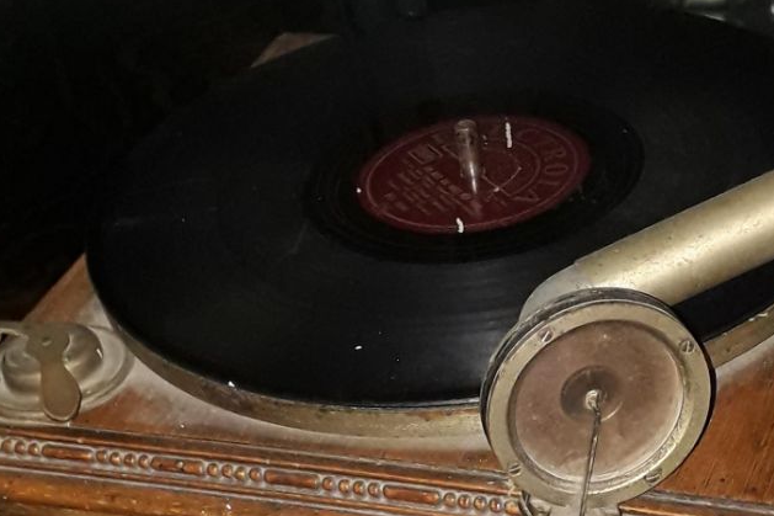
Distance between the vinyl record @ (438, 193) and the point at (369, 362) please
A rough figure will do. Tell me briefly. approx 11 centimeters
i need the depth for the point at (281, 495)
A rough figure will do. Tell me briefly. Close to 67 centimeters.
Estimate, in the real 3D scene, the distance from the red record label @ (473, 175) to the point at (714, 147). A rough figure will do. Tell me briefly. Estimated: 9 centimeters.
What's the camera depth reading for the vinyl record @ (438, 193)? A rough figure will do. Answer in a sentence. It's 77 centimeters away.
